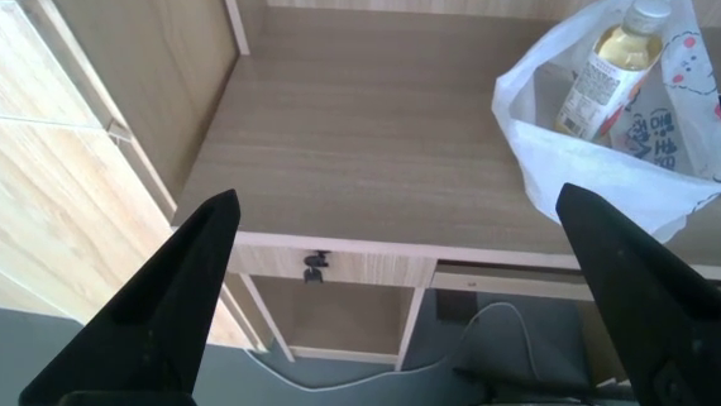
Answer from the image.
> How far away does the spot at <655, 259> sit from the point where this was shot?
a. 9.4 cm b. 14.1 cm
a
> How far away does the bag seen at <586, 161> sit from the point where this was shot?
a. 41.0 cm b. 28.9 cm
a
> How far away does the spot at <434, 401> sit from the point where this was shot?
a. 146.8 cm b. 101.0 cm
b
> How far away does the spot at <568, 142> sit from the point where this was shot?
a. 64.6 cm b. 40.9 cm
b
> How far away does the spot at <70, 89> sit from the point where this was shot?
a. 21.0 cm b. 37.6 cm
b
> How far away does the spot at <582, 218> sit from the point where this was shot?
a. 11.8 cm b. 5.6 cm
a
